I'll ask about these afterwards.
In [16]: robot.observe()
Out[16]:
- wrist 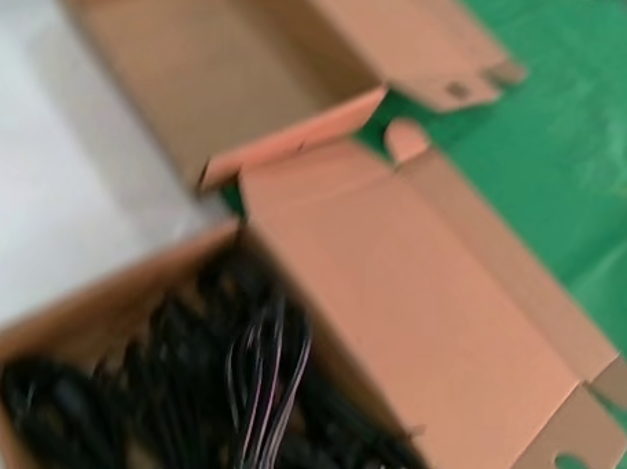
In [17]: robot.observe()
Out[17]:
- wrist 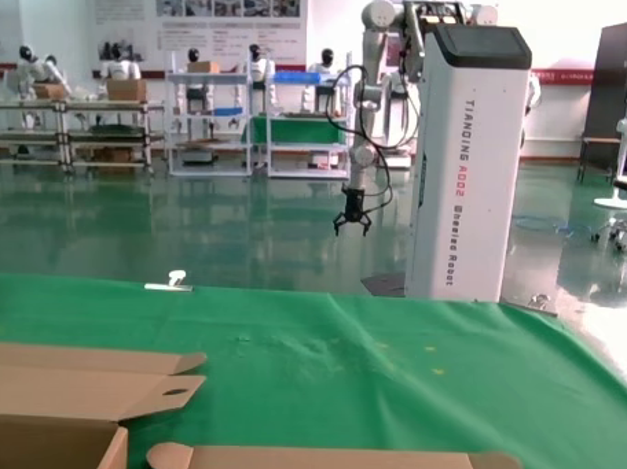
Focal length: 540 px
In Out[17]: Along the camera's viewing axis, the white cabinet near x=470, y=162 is 161 cm out.
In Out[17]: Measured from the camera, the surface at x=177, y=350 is 63 cm away.
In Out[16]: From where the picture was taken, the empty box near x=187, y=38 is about 50 cm away.
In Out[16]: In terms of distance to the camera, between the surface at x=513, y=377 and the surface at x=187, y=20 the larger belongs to the surface at x=187, y=20.
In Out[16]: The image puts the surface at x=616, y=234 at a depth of 51 cm.
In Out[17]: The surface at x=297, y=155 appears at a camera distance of 580 cm.
